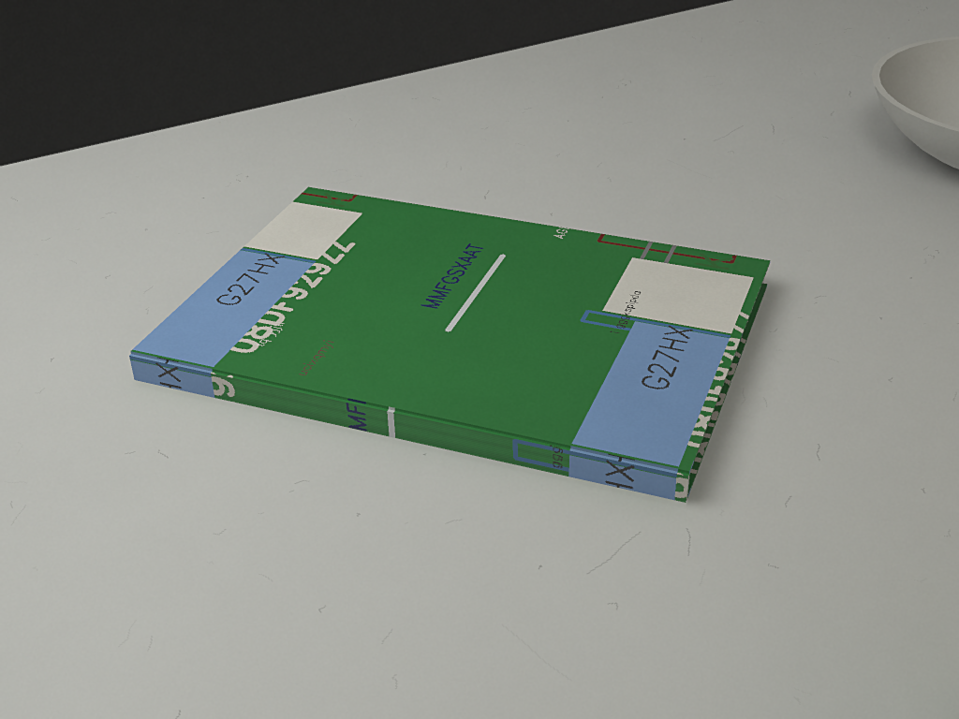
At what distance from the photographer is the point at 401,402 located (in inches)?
14.53

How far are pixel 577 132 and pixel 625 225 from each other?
86mm

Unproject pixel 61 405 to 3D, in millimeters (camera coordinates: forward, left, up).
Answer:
(389, 129, -14)

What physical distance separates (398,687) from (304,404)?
0.362ft

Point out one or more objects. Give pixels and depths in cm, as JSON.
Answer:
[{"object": "book", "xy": [472, 336], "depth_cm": 39.7}]

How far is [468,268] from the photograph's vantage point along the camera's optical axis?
433 millimetres

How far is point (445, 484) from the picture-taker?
0.354 meters

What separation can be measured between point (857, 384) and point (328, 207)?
0.203 metres

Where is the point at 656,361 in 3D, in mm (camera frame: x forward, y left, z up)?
(383, -54, -1)

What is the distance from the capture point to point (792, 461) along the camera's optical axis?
1.178ft

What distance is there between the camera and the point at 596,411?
363 mm

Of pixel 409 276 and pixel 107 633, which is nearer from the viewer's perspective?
pixel 107 633

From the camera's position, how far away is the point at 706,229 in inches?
18.64

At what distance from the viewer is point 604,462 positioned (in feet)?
1.141

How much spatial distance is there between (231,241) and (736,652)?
0.259m

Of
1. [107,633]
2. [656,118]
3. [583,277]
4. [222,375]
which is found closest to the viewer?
[107,633]

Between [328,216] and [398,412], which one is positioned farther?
[328,216]

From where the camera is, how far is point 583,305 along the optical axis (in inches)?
16.18
